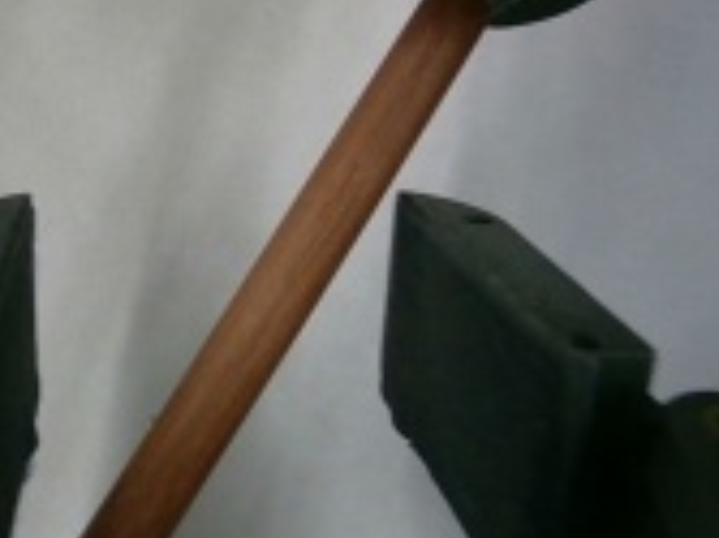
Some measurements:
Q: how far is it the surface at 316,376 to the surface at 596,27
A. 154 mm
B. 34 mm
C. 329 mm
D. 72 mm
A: D
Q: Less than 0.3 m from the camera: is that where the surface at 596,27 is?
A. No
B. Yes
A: B
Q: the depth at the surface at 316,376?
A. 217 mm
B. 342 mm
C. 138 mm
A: C
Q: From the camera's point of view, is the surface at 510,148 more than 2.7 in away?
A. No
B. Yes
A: B
